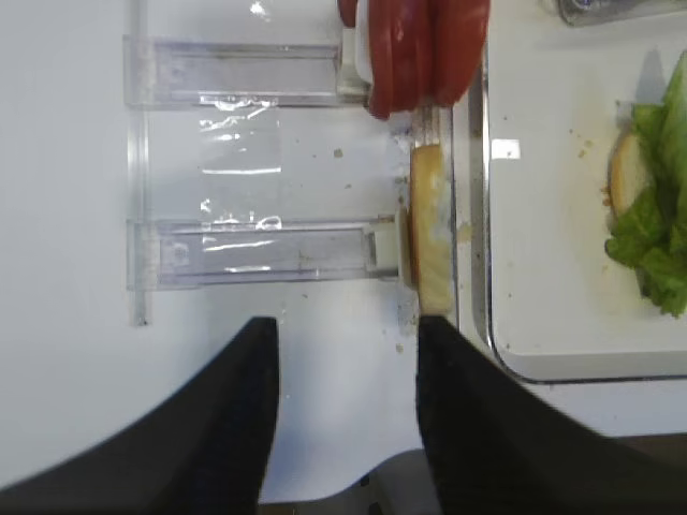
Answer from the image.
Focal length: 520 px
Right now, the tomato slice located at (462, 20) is 18.3 cm from the gripper tips.
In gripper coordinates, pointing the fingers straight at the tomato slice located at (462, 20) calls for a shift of 5.5 cm right and 7.2 cm up.
